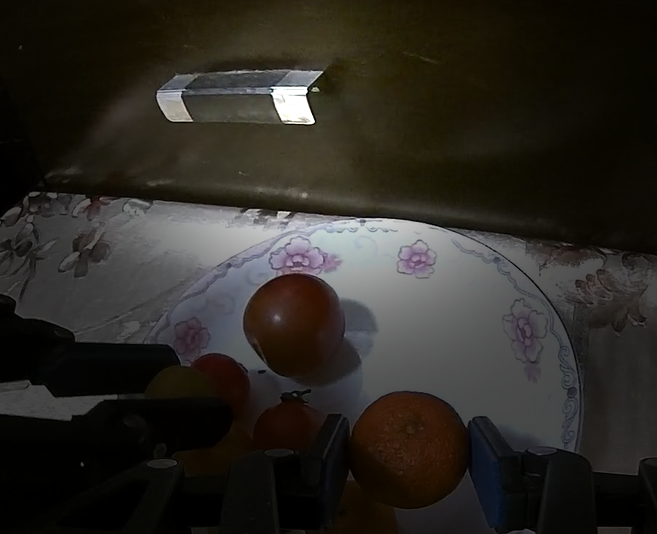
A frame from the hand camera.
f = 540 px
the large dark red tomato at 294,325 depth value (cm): 20.9
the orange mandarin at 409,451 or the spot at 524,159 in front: orange mandarin at 409,451
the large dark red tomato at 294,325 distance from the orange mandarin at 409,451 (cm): 9.5
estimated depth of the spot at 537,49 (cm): 18.9
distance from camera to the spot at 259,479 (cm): 8.5
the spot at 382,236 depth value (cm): 24.6
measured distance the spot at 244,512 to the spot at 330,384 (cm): 15.2
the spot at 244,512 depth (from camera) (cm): 7.4
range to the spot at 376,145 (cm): 25.5
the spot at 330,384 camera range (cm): 22.5
